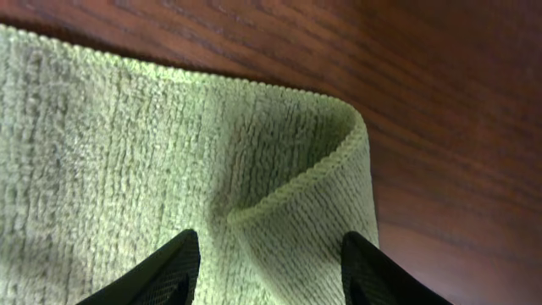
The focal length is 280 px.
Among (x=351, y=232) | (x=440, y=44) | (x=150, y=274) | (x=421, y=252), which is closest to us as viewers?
(x=150, y=274)

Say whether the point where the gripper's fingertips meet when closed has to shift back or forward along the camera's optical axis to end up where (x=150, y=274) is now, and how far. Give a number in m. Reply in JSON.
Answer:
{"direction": "back", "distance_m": 0.031}

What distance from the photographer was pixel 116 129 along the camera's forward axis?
100 mm

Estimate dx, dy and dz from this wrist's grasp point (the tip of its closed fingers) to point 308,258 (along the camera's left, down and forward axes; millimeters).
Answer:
(-15, 4, 5)

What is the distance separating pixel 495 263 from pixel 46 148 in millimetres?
214

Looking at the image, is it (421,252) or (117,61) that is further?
(421,252)

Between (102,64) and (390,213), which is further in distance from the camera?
(390,213)

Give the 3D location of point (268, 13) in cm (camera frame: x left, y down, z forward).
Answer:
(0.0, -5.1, 10.1)

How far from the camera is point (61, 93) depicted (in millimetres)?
92

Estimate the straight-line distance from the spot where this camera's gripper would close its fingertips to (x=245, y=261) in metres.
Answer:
0.027

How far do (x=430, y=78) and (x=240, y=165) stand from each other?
0.292 ft

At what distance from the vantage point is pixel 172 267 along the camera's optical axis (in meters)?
0.071

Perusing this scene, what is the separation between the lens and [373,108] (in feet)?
0.378

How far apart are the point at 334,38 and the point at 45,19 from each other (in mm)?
100

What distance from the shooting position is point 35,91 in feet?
0.296

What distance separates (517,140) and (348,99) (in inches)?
3.56

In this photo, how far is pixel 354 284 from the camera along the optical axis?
8.3 cm

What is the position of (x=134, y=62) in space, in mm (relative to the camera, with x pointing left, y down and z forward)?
(47, -31, 95)

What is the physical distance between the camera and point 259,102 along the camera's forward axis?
4.17 inches

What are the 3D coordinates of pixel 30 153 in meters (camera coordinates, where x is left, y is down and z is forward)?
(0.084, 0.001, 0.096)

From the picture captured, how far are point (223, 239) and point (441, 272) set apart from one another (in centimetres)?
11.3

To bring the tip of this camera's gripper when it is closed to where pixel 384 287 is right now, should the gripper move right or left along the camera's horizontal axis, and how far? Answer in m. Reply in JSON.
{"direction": "right", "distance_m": 0.027}

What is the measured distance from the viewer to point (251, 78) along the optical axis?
0.105 metres

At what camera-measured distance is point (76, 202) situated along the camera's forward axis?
4.04 inches

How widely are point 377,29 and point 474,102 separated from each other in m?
0.058

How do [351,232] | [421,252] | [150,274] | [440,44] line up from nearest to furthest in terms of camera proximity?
[150,274] → [351,232] → [440,44] → [421,252]

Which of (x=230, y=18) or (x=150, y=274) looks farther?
(x=230, y=18)
